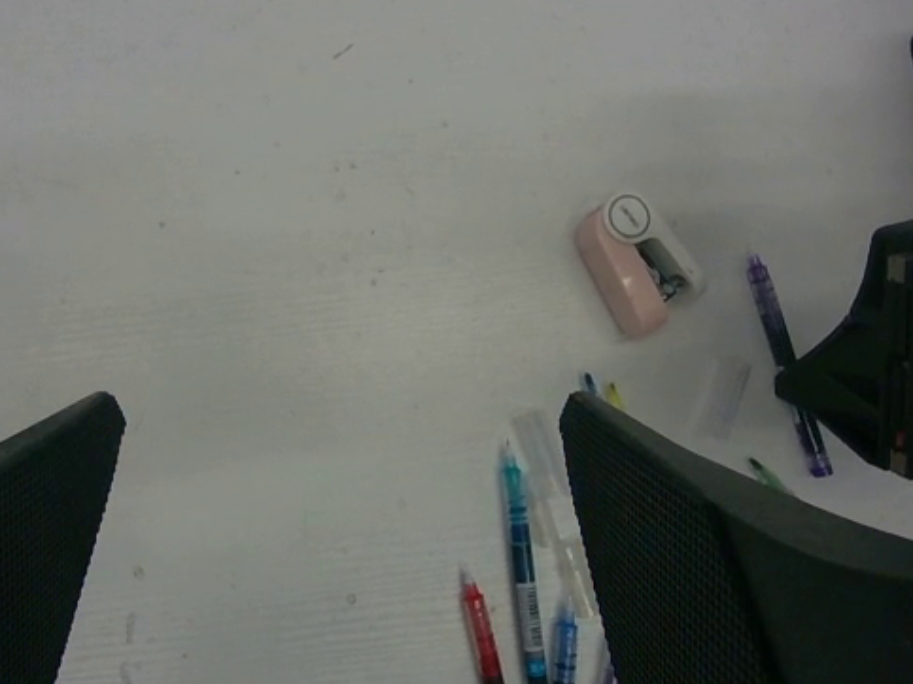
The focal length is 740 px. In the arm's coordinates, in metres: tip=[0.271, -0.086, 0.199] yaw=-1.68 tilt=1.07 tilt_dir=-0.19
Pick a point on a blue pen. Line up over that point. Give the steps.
Blue pen: at (515, 482)
Spot straight below the gripper: (289, 464)
Gap right in the image ≈ 0.104 m
Gap up in the image ≈ -0.008 m
Image right, in the arm's axes = (cos(yaw), sin(yaw)) = (cos(-1.68), sin(-1.68)) = (-0.109, -0.994)
Image up, in the arm's axes = (-sin(yaw), cos(yaw)) = (0.994, -0.109)
Move = gap right · image right + gap up · image up = 0.104 · (-0.109, -0.994) + (-0.008) · (0.994, -0.109) = (-0.019, -0.103) m
Target = tip + move = (0.271, -0.086) + (-0.019, -0.103) = (0.252, -0.189) m
Length of the move = √((-0.019)² + (-0.103)²) = 0.105 m
Lined up to begin with (within 0.02 m)? 0.105 ≥ 0.02, so no
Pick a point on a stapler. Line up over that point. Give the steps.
Stapler: at (639, 265)
Spot straight below the gripper: (289, 464)
Gap right in the image ≈ 0.161 m
Gap up in the image ≈ 0.092 m
Image right, in the arm's axes = (cos(yaw), sin(yaw)) = (cos(-1.68), sin(-1.68)) = (-0.109, -0.994)
Image up, in the arm's axes = (-sin(yaw), cos(yaw)) = (0.994, -0.109)
Move = gap right · image right + gap up · image up = 0.161 · (-0.109, -0.994) + 0.092 · (0.994, -0.109) = (0.074, -0.170) m
Target = tip + move = (0.271, -0.086) + (0.074, -0.170) = (0.345, -0.256) m
Length of the move = √(0.074² + (-0.170)²) = 0.185 m
Lined up to begin with (within 0.02 m)? 0.185 ≥ 0.02, so no
